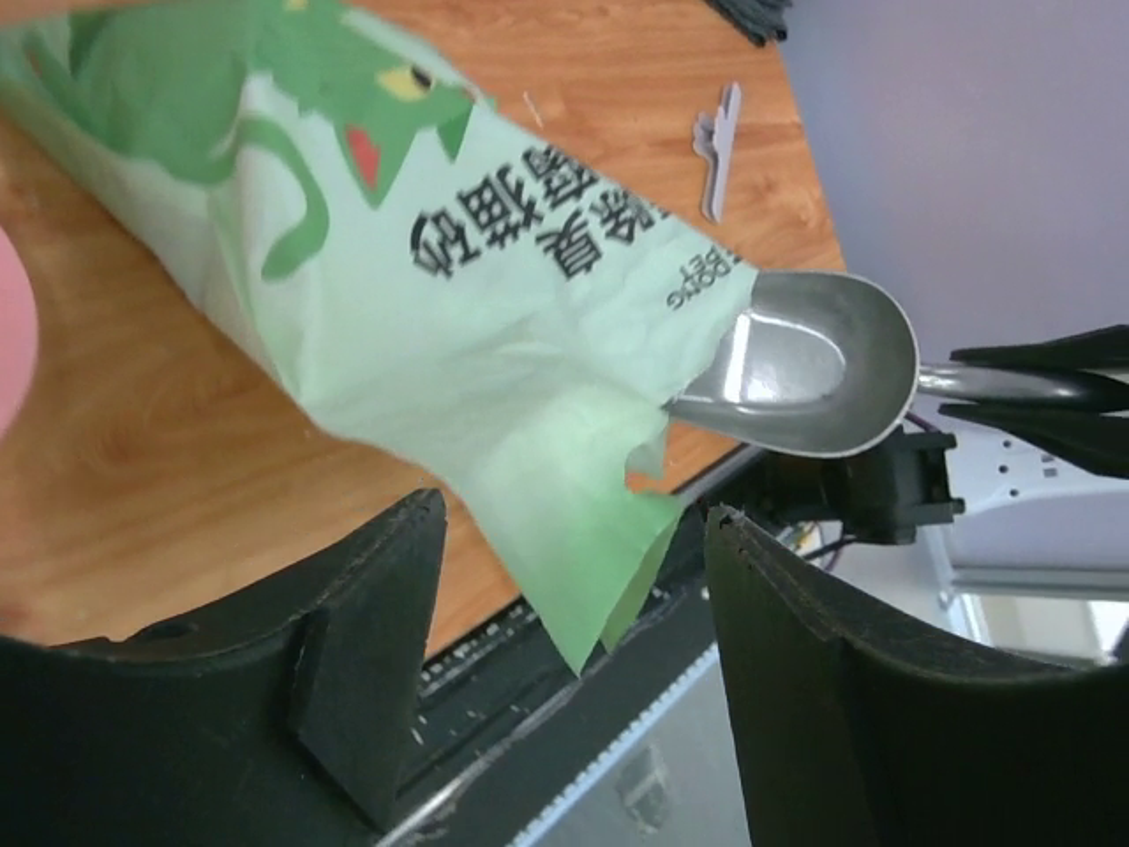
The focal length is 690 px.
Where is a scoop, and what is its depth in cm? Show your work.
Position in the image: (814, 371)
Opposite edges: (728, 334), (912, 396)
Apparent size = √((912 − 728)² + (396 − 334)²) = 194 px
Actual size ≈ 8.3 cm
Distance from the camera = focal length × actual size / apparent size = 690 × 8.3 / 194 = 29.5 cm
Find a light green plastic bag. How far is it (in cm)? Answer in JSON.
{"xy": [464, 300], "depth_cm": 26.5}
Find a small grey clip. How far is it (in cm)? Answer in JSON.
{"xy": [715, 133], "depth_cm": 60.9}
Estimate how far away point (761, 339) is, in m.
0.316
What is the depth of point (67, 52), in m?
0.262
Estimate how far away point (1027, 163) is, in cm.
64.5
